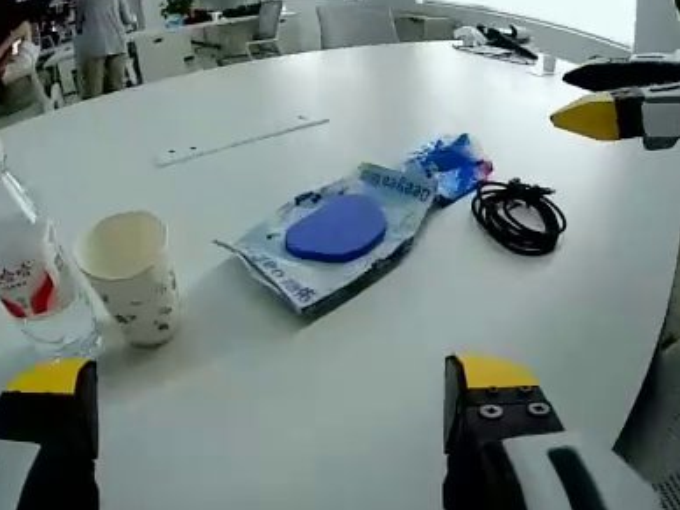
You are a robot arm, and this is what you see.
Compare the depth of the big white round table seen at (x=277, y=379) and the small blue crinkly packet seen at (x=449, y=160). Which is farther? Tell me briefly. It would be the small blue crinkly packet.
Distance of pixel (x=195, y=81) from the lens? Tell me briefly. Roughly 84.4 centimetres from the viewpoint.
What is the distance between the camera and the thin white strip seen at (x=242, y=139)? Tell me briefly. Looks like 53.0 centimetres.
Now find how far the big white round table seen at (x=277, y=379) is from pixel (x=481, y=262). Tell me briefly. It's about 20.8 centimetres.
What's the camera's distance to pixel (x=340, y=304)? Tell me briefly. Approximately 28.8 centimetres.
